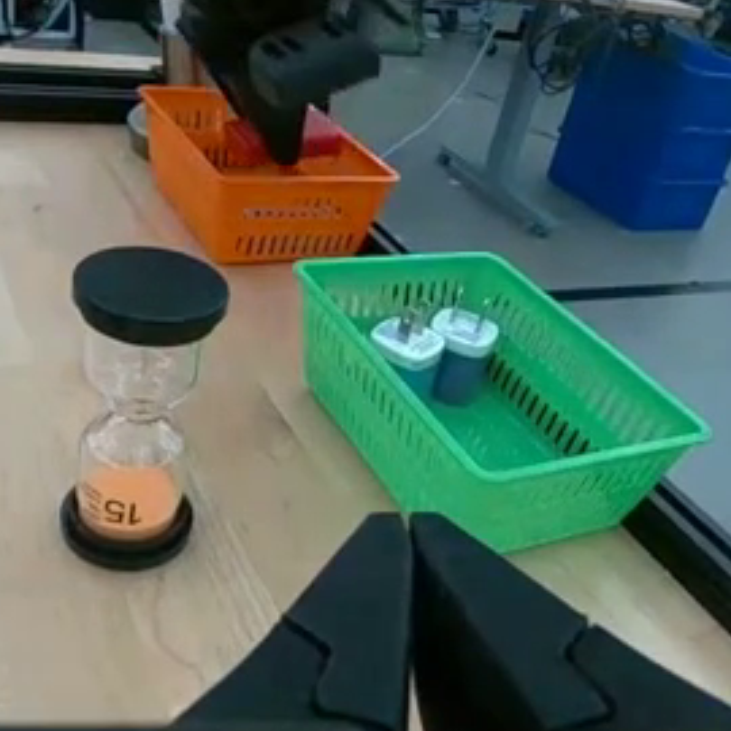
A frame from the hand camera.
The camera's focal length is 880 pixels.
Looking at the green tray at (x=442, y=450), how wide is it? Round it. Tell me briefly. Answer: Looks like 0.18 m.
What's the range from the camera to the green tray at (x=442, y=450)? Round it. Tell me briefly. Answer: About 0.31 m.
